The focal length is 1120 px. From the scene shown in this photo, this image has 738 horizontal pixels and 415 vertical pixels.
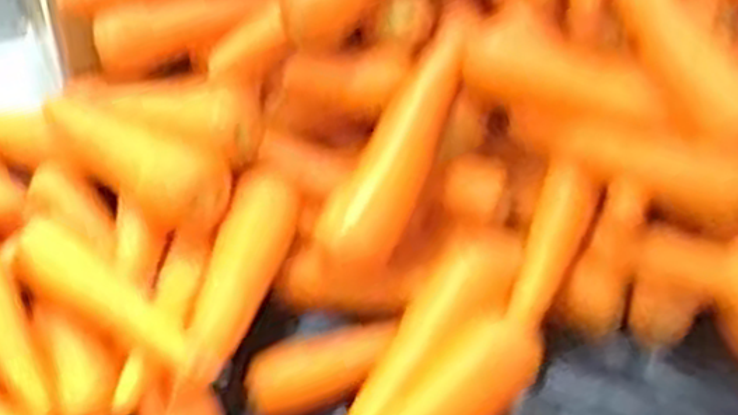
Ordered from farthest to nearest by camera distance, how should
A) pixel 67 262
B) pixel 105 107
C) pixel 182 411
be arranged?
pixel 105 107 → pixel 67 262 → pixel 182 411

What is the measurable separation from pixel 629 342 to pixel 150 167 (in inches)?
13.13

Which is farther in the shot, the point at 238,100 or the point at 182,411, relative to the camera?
the point at 238,100

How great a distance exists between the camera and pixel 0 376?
26.86 inches

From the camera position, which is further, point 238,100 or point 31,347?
point 238,100

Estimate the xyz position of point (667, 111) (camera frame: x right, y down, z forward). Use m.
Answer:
(0.183, -0.059, 0.694)

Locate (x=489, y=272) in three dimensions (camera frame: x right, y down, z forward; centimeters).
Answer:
(7.1, 3.9, 66.7)

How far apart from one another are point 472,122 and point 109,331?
0.957 ft

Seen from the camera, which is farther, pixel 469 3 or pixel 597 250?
pixel 469 3

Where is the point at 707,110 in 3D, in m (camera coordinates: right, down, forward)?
(0.203, -0.058, 0.680)

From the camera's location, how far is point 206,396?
2.110ft

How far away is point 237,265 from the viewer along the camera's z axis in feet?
2.264

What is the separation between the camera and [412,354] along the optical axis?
0.652 m

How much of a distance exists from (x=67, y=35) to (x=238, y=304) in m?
0.287

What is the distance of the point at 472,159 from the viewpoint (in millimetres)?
772

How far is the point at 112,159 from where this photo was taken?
0.747m

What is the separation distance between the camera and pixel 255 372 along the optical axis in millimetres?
674

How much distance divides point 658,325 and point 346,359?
200 mm

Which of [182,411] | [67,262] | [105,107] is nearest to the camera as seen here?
[182,411]

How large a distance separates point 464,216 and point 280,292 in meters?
0.134

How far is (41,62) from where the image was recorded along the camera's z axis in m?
0.969

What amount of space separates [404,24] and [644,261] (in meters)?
0.225

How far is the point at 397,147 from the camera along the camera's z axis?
2.413 feet
